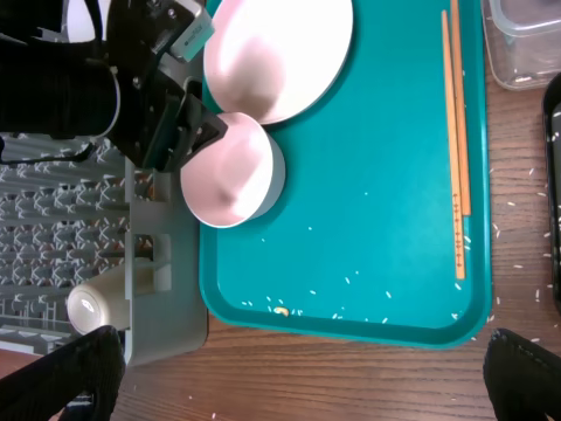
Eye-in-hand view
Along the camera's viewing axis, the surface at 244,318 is 416 mm out.
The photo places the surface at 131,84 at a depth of 291 mm.
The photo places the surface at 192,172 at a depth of 421 mm.
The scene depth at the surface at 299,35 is 408 mm.
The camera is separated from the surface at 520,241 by 297 mm.
